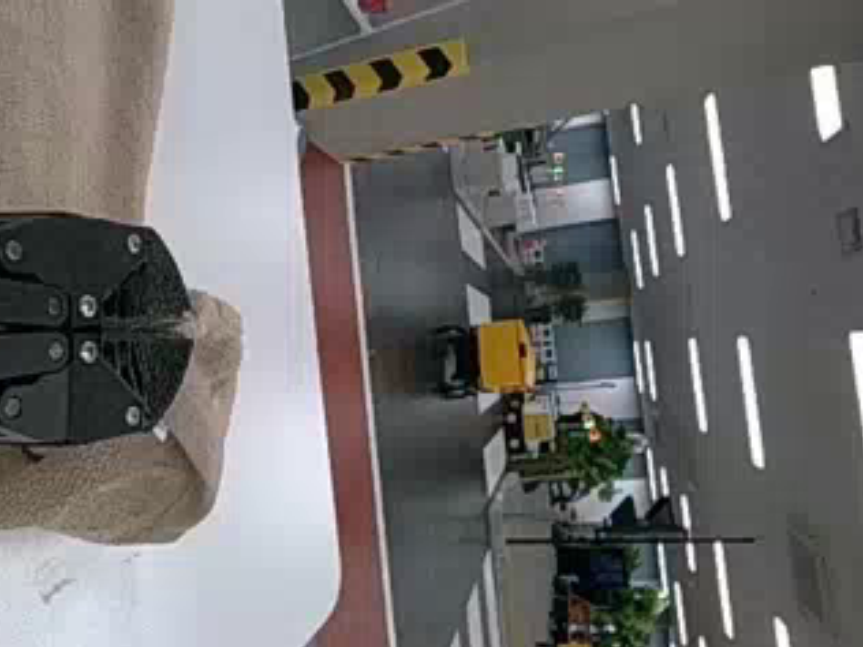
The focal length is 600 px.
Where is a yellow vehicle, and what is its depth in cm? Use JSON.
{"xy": [490, 353], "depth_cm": 471.1}
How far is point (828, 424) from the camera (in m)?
3.990
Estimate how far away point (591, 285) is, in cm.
1308.2
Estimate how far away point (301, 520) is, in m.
0.501
